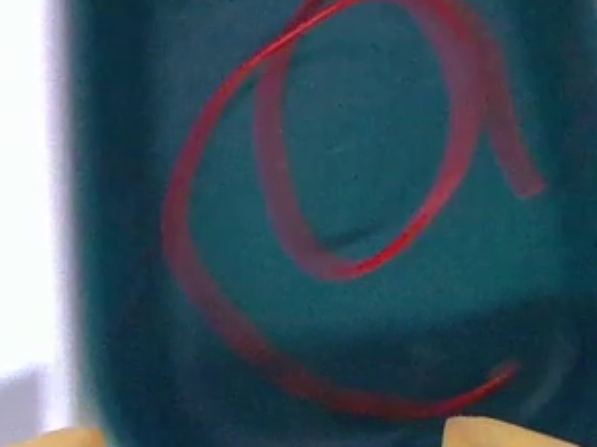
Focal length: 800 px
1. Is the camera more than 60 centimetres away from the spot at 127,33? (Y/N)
N
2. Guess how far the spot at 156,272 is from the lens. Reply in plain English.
The spot at 156,272 is at a depth of 28.7 centimetres.
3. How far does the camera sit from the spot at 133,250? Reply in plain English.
In camera coordinates, the spot at 133,250 has a depth of 27.2 centimetres.
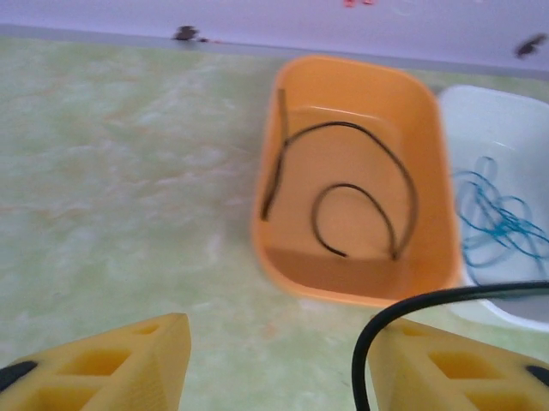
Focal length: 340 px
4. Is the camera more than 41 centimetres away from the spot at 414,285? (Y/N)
N
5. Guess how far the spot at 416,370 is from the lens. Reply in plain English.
The spot at 416,370 is at a depth of 6.4 centimetres.
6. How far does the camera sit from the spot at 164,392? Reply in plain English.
In camera coordinates, the spot at 164,392 has a depth of 7.6 centimetres.
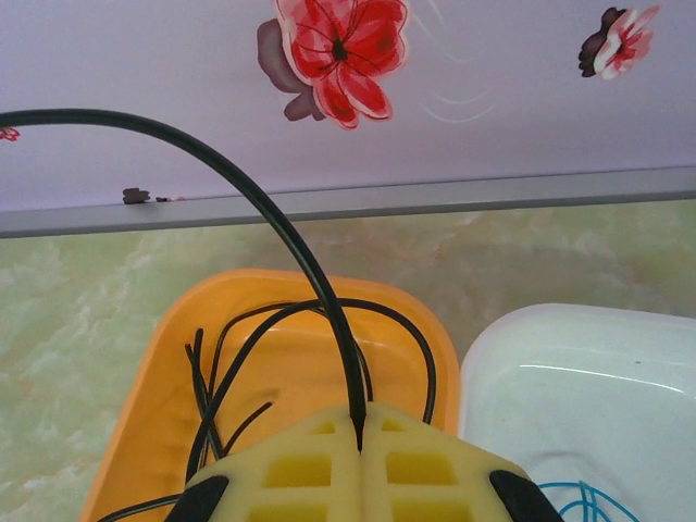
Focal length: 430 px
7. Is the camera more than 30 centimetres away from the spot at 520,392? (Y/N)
N
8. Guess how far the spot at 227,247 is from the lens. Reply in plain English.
The spot at 227,247 is at a depth of 32.7 centimetres.
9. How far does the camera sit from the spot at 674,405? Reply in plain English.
In camera coordinates, the spot at 674,405 has a depth of 23.0 centimetres.
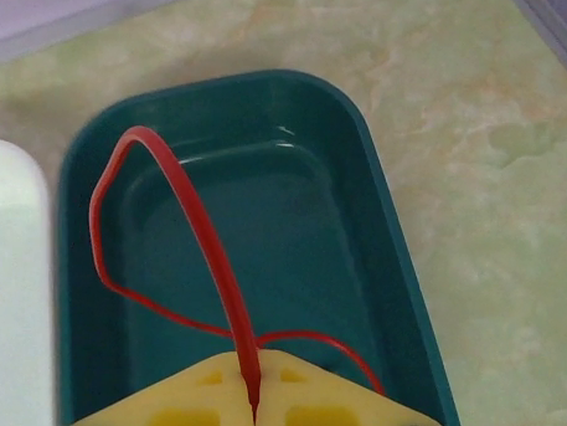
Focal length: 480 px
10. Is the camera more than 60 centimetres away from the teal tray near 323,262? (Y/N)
N
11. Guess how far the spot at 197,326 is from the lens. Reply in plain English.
The spot at 197,326 is at a depth of 27.5 centimetres.
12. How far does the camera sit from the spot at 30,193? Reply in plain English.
In camera coordinates, the spot at 30,193 has a depth of 29.0 centimetres.
